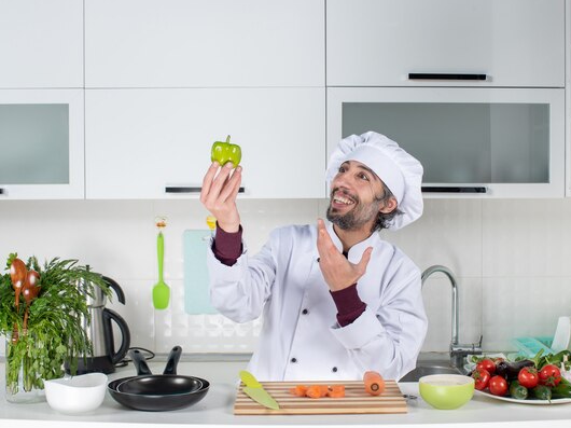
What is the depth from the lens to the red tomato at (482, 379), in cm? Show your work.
Edge pixels: (481, 369), (481, 390)
Actual size parallel to the image plane ≈ 4.7 cm
Apparent size = 390 - 369 = 21 px
Focal length ≈ 890 px
Distance from the camera = focal length · actual size / apparent size = 890 · 4.7 / 21 = 199.2 cm
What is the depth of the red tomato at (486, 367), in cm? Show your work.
Edge pixels: (477, 362), (496, 368)
Actual size parallel to the image plane ≈ 4.3 cm
Apparent size = √((496 - 477)² + (368 - 362)²) = 20 px
Distance from the camera = focal length · actual size / apparent size = 890 · 4.3 / 20 = 191.3 cm
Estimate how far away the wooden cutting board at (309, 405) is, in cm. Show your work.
Edge pixels: (234, 399), (405, 399)
Actual size parallel to the image plane ≈ 36.0 cm
Apparent size = 405 - 234 = 171 px
Distance from the camera = focal length · actual size / apparent size = 890 · 36.0 / 171 = 187.4 cm
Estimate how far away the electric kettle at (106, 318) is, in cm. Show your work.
Edge pixels: (111, 278), (93, 372)
Actual size parallel to the image plane ≈ 32.5 cm
Apparent size = √((111 - 93)² + (372 - 278)²) = 96 px
Distance from the camera = focal length · actual size / apparent size = 890 · 32.5 / 96 = 301.3 cm
